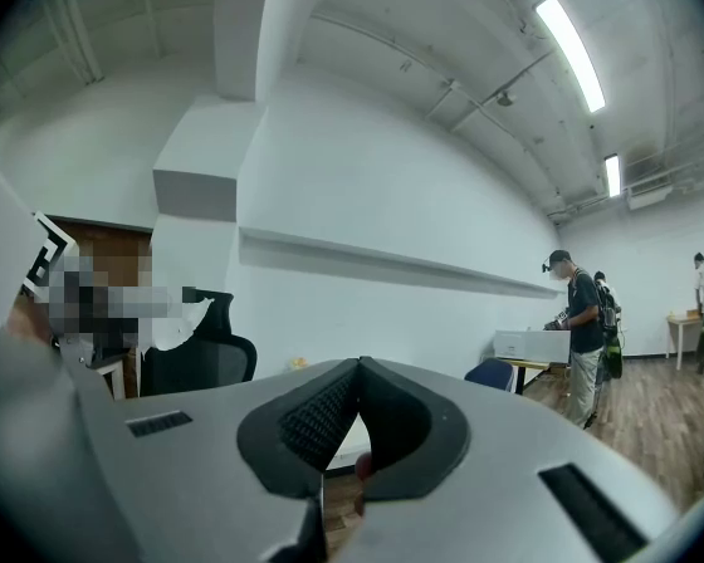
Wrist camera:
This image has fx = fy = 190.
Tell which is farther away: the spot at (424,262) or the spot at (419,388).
spot at (424,262)

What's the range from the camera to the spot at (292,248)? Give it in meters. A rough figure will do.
1.03

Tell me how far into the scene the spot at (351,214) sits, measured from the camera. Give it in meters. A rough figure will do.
1.01

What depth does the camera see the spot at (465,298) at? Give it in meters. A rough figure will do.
1.51

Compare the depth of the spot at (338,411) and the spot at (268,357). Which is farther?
spot at (268,357)

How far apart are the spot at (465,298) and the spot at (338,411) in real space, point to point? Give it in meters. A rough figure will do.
1.73

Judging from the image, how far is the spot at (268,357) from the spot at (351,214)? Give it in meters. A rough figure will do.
0.89

